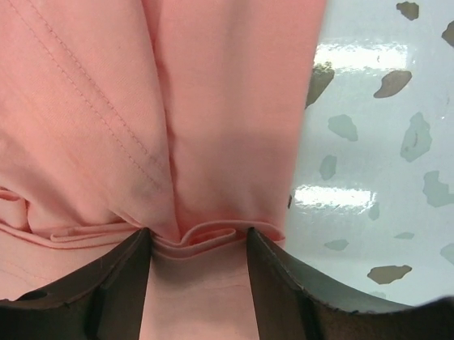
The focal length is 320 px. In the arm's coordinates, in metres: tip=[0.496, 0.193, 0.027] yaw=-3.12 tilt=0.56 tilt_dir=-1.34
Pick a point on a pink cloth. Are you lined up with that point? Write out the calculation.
Pink cloth: at (98, 118)
Going straight down, the gripper lands at: (198, 234)
Error right in the picture ~ -0.040 m
Error up in the picture ~ 0.053 m
Picture right, in the arm's axes = (cos(yaw), sin(yaw)) = (cos(-3.12), sin(-3.12)) = (-1.000, -0.022)
Picture up, in the arm's axes = (-sin(yaw), cos(yaw)) = (0.022, -1.000)
Move = error right * picture right + error up * picture up = -0.040 * (-1.000, -0.022) + 0.053 * (0.022, -1.000) = (0.041, -0.052) m
Target = tip + move = (0.496, 0.193) + (0.041, -0.052) = (0.537, 0.141) m
Length of the move = sqrt(0.041**2 + (-0.052)**2) = 0.066 m
Lined up (within 0.02 m)? 0.066 >= 0.02, so no
